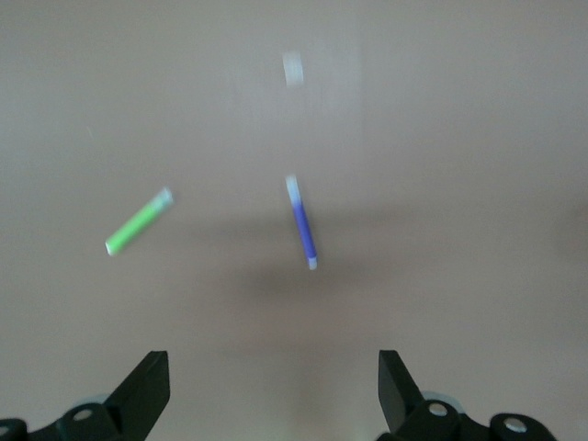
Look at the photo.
[request] depth check: pixel (410, 69) beyond pixel (404, 322)?
[reply] no
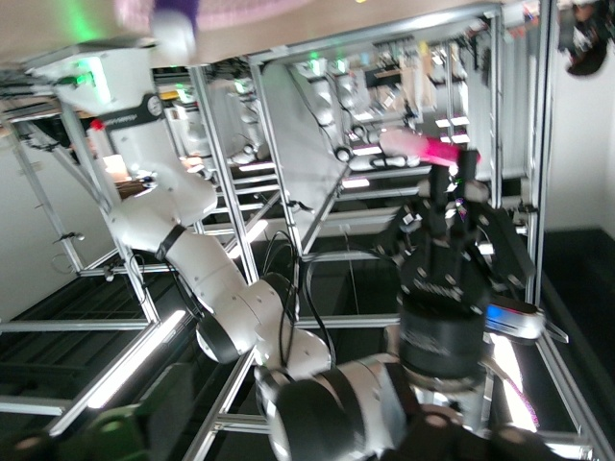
[request] depth check: pixel (483, 367) beyond pixel (541, 23)?
[reply] no
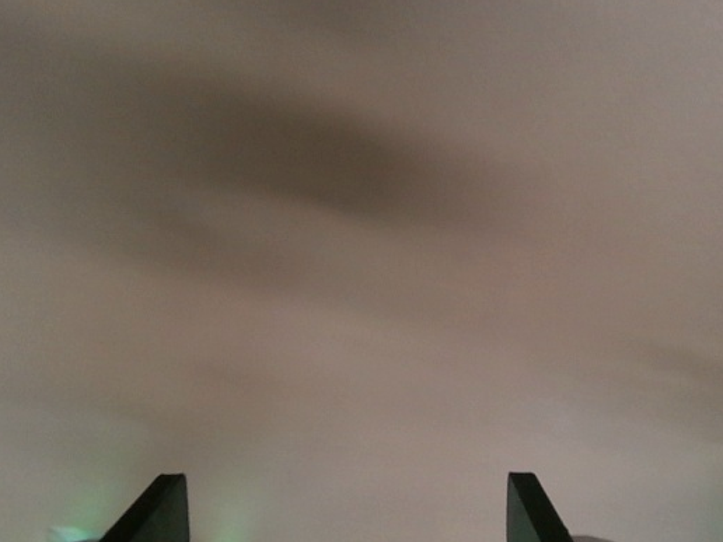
[request] depth check: pixel (66, 107) beyond pixel (558, 469)?
[reply] no
